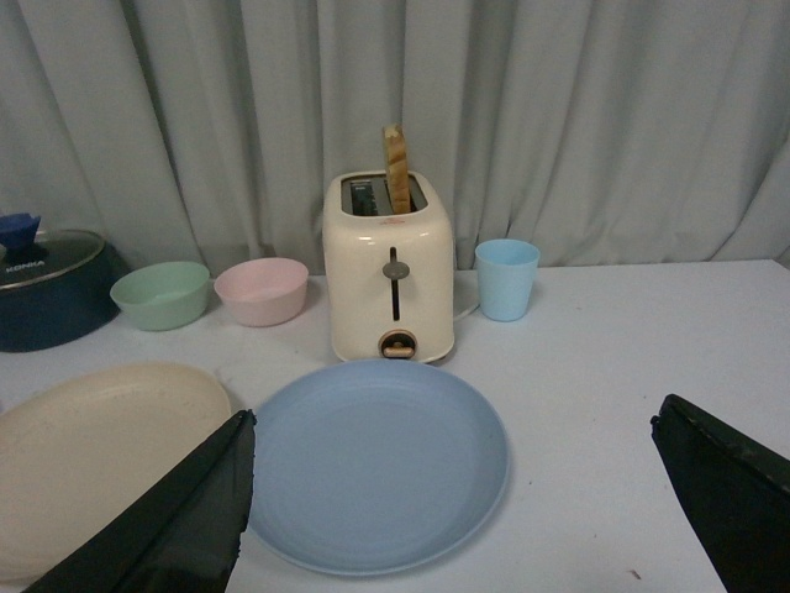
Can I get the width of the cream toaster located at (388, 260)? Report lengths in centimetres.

About 12.9 centimetres.

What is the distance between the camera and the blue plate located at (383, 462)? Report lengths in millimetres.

About 421 millimetres.

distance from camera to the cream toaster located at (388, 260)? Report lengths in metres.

About 0.461 metres.

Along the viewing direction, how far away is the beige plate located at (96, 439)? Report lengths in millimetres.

About 453 millimetres.

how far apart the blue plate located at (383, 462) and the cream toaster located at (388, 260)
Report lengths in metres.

About 0.182 metres.

